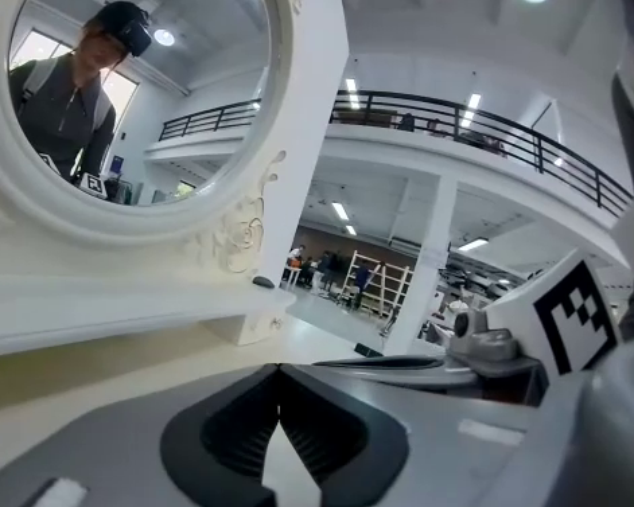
Prompt: Depth order question: does the surface at (x=376, y=248) come after the surface at (x=279, y=125) going away from the camera? Yes or no?
Response: yes

Prompt: Compared to the surface at (x=378, y=136), how much farther from the lens is the surface at (x=385, y=254)?
Response: About 2743 mm further away.

Prompt: Checking: how far is the surface at (x=275, y=174) from my camera right now?
Response: About 449 mm.

